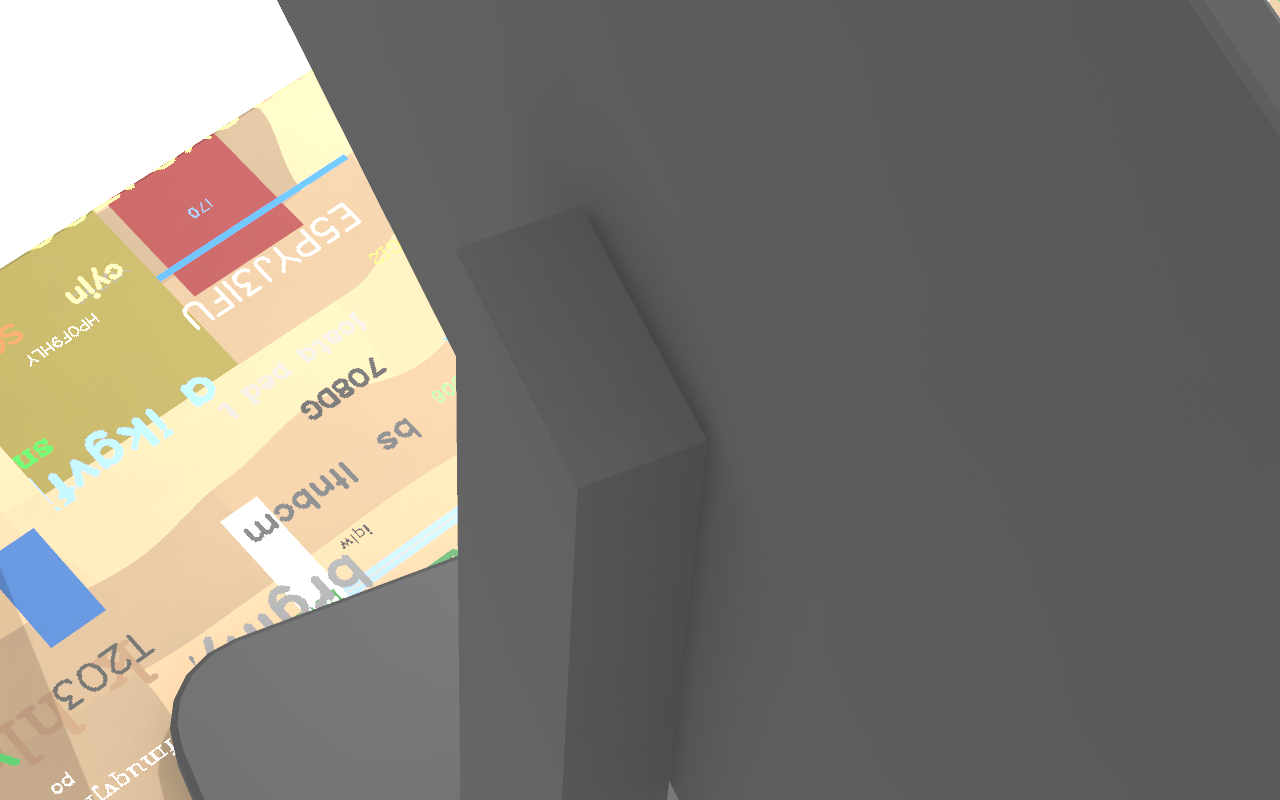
**Is pixel (350, 706) more than 53 cm from where the picture was taken?
A. No
B. Yes**
B

**Tell me the distance between the camera and pixel (430, 698).
A. 168.2 cm
B. 86.3 cm**
B

**Of pixel (1225, 424) and pixel (671, 797), which has the smaller depth?
A. pixel (1225, 424)
B. pixel (671, 797)**
A

**Need the farther of pixel (309, 740) and pixel (415, 30) from the camera.
A. pixel (415, 30)
B. pixel (309, 740)**
B

**Compute the depth of pixel (380, 109) in camera coordinates.
A. 754.5 cm
B. 75.4 cm
C. 350.2 cm
D. 162.5 cm**
B

